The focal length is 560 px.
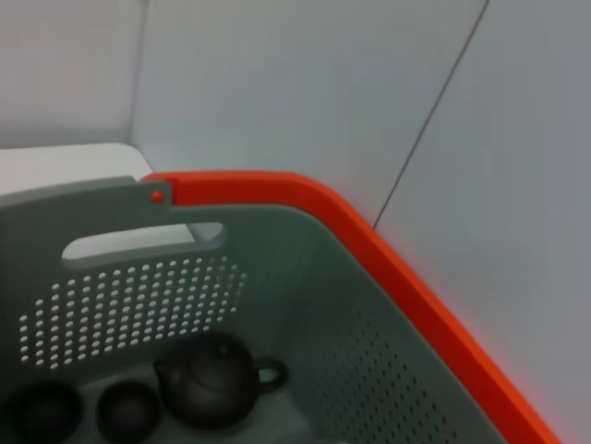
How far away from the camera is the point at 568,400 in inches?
11.72

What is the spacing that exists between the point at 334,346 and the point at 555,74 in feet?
0.802

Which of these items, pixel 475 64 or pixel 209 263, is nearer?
pixel 475 64

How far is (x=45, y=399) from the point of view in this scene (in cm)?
40.3

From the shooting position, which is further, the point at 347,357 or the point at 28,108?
the point at 28,108

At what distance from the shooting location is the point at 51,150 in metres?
0.652

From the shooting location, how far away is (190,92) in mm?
583

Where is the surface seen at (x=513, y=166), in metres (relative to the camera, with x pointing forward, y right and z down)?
(0.304, 0.115, -0.031)

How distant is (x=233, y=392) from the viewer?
426 mm

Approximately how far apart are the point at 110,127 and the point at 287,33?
35.2cm

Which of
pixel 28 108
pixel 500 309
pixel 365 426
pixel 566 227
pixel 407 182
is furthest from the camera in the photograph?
pixel 28 108

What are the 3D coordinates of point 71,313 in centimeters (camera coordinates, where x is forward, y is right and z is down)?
(38.8, -15.8, 6.1)

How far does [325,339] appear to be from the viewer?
0.436 m

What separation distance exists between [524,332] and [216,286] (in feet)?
0.762

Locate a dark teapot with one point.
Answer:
(217, 381)

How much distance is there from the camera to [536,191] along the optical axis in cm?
29.6

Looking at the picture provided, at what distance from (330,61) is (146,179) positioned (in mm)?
158

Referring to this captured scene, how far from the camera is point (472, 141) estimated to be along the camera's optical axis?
32.3 cm
